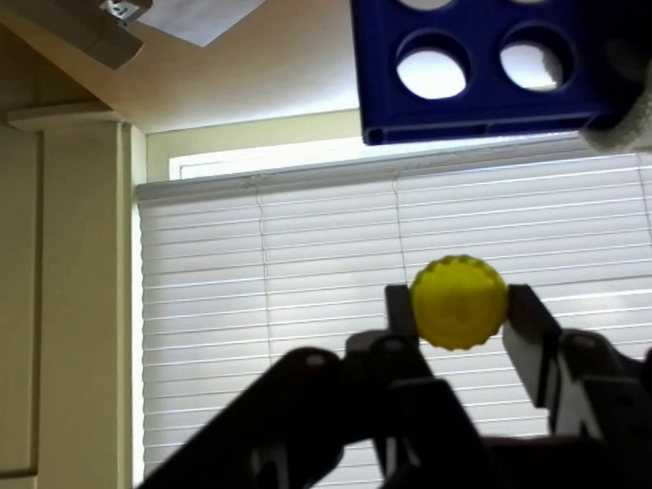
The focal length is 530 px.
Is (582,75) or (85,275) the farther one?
(85,275)

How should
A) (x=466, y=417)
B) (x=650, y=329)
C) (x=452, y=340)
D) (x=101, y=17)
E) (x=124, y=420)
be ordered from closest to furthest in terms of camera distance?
(x=466, y=417) → (x=452, y=340) → (x=101, y=17) → (x=650, y=329) → (x=124, y=420)

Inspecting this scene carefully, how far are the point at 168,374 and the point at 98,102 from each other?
15.61 inches

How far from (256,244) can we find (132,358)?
229 mm

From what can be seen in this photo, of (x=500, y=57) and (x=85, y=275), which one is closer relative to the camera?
(x=500, y=57)

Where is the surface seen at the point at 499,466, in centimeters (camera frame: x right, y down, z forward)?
(2.6, 3.3, 7.7)

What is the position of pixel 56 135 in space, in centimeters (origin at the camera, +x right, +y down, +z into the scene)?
(-39.7, -16.2, 82.1)

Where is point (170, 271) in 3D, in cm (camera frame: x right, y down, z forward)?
(-22.1, 3.9, 77.7)

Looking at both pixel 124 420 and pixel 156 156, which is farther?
pixel 156 156

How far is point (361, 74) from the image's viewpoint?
17.8 centimetres

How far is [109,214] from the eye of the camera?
0.786 metres

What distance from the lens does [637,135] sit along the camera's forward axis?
16.6 centimetres

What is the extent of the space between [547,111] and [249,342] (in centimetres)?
62.5

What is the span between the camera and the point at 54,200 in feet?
2.638

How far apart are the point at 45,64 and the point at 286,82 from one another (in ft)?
1.395

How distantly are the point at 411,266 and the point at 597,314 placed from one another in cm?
25.4

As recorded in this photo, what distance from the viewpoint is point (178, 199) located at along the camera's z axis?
0.790m

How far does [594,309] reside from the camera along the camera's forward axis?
685 mm

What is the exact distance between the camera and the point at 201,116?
0.728 m

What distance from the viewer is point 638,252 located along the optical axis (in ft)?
2.268

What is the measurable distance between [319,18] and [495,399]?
0.507 metres

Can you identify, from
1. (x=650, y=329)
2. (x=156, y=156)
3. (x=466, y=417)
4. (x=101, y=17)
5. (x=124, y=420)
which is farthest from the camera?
(x=156, y=156)

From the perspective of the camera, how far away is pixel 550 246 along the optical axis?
70.9 centimetres
